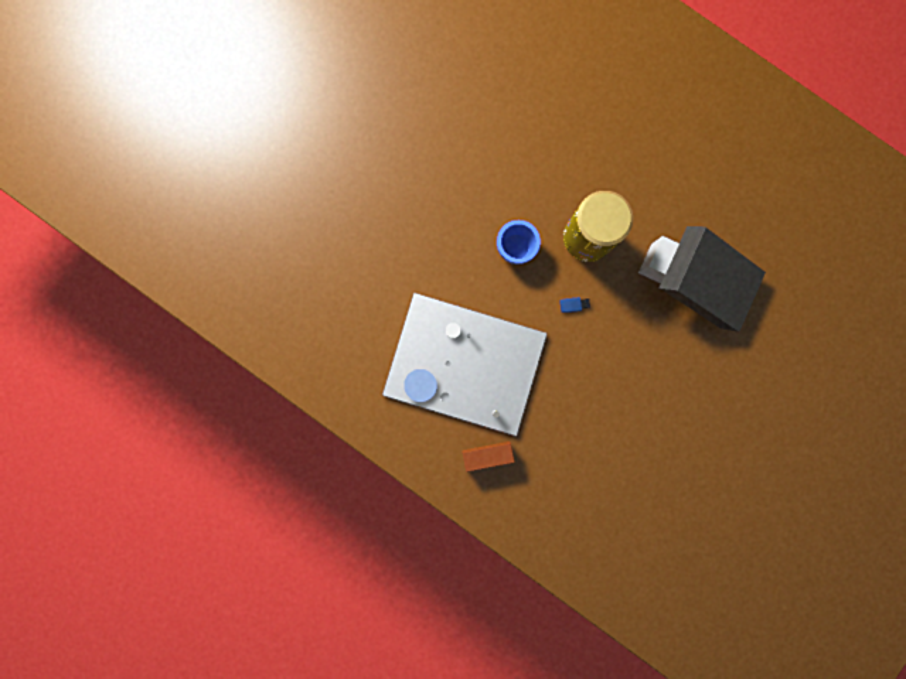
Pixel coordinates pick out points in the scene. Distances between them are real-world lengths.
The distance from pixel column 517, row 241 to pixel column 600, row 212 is 14.8 cm.
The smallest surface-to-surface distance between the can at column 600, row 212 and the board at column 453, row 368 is 10.7 cm.
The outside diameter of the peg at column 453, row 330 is 1.9 cm.
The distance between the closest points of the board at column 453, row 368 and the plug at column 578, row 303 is 3.4 cm.
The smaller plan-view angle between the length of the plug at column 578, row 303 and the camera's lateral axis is 7°.
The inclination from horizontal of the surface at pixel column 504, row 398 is 0°.
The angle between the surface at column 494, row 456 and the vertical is 89°.
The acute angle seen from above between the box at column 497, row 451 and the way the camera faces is 78°.
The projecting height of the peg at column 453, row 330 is 1.2 cm.
